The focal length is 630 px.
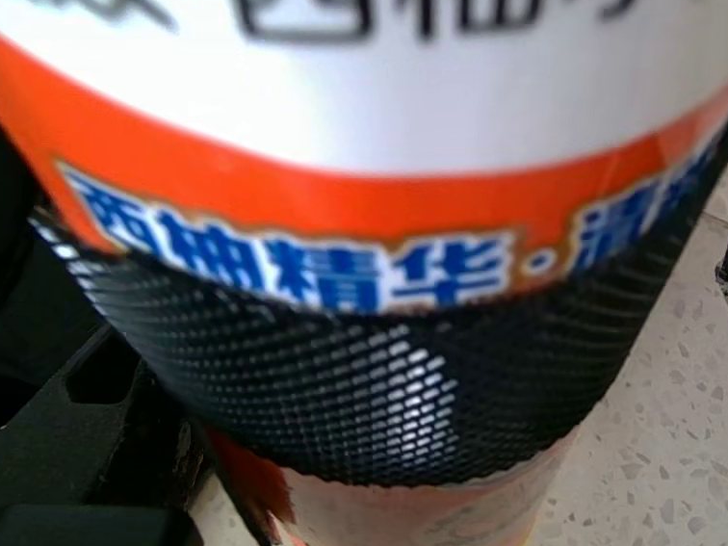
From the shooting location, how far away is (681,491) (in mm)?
138

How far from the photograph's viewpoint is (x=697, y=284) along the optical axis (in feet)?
0.524

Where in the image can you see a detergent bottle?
(358, 143)

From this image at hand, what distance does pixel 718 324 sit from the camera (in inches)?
6.07

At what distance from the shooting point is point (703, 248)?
0.167 metres

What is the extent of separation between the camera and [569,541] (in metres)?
0.136

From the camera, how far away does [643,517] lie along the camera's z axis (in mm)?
137

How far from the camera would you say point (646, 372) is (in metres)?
0.150

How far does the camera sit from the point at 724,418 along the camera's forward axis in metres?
0.144
